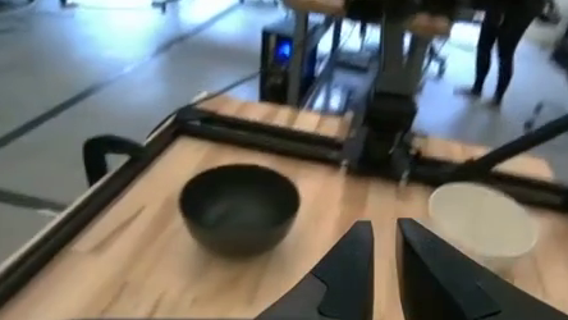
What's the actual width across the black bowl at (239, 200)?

Around 144 mm.

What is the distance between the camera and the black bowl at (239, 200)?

Around 581 mm.

